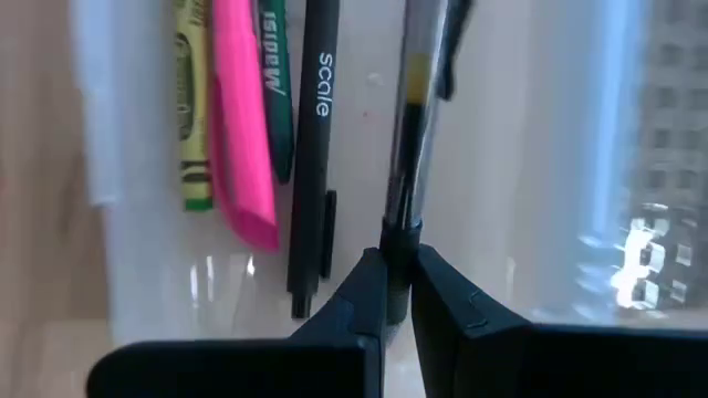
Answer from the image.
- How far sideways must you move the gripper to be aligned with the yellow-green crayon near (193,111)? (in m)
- 0.057m left
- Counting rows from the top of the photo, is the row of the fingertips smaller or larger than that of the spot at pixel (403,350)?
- smaller
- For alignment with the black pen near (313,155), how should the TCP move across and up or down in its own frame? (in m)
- 0.024m left, 0.031m up
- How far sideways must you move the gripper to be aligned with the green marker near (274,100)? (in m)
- 0.035m left
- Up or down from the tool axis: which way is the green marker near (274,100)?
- up
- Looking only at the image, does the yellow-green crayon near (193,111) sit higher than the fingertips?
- yes
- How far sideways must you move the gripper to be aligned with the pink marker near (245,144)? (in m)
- 0.042m left
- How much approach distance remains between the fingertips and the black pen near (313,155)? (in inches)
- 0.3in
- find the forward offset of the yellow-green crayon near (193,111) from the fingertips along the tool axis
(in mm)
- 6mm
